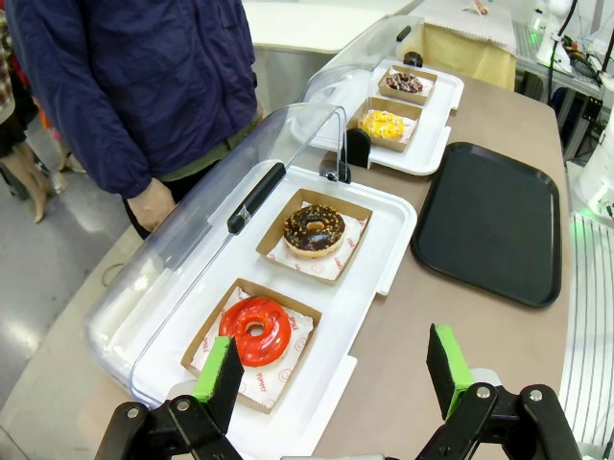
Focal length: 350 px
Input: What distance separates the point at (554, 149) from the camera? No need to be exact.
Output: About 68 cm.
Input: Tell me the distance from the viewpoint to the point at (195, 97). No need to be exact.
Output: About 59 cm.
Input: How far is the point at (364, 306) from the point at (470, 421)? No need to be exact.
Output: About 38 cm.
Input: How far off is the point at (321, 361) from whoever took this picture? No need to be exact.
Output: About 41 cm.
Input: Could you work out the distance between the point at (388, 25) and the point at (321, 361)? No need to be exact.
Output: About 65 cm.
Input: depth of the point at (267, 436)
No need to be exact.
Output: About 36 cm.
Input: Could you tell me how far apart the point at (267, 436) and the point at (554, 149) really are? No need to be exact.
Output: About 86 cm.
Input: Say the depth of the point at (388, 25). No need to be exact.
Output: About 63 cm.
